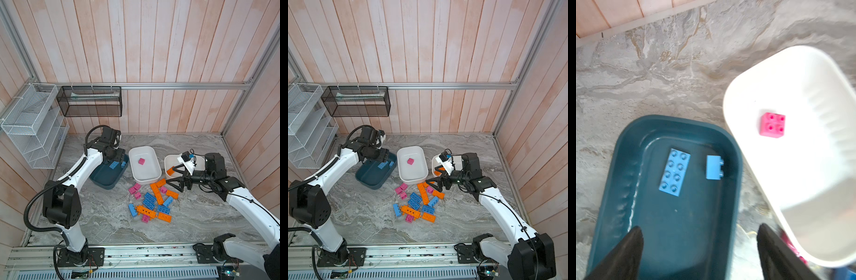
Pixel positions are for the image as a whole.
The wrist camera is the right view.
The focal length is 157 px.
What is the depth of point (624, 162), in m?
0.214
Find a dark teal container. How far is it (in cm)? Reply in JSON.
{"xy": [693, 213], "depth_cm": 24.5}
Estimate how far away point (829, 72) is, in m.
0.212
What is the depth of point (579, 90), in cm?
28.3
